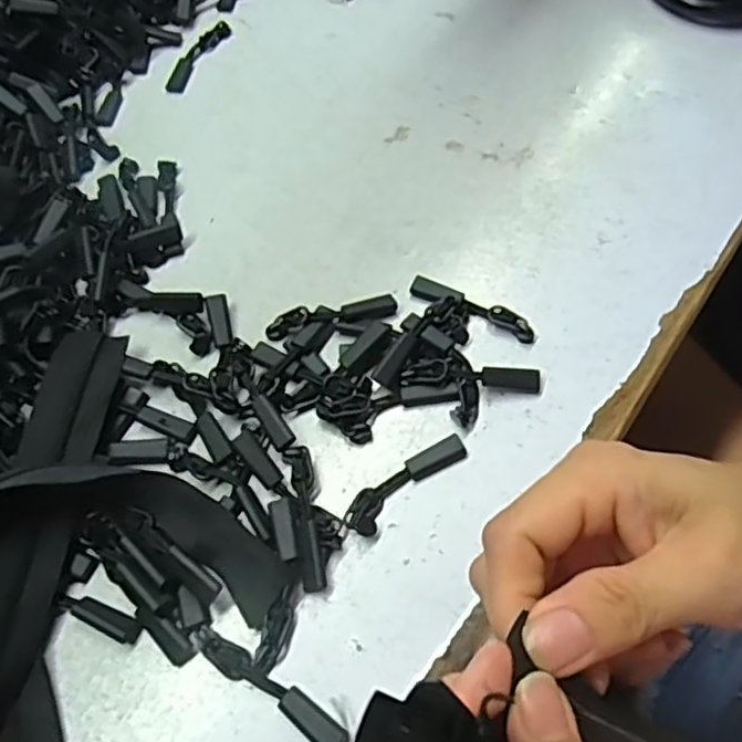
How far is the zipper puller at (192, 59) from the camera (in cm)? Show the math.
Opposite edges: (227, 22), (167, 93)
Actual size ≈ 5.4 cm
Size in pixels = sqrt((227 - 167)^2 + (93 - 22)^2) = 93 px
Focal length ≈ 690 px
Depth = focal length * actual size / size in pixels = 690 * 5.4 / 93 = 40.1 cm
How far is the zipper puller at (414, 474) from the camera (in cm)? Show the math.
Opposite edges: (347, 529), (459, 436)
Actual size ≈ 5.5 cm
Size in pixels = sqrt((459 - 347)^2 + (529 - 436)^2) = 146 px
Depth = focal length * actual size / size in pixels = 690 * 5.5 / 146 = 26.0 cm
